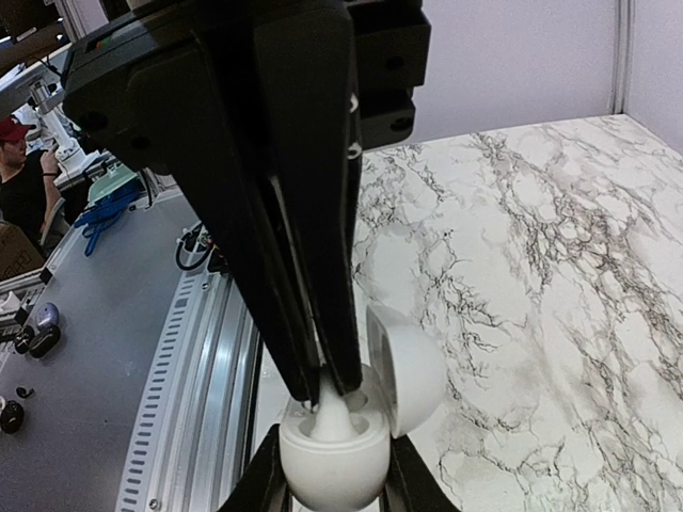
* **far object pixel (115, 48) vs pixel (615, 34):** pixel (615, 34)
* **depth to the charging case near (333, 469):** 2.4 inches
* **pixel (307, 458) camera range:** 2.5 inches
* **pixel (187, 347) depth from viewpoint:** 15.3 inches
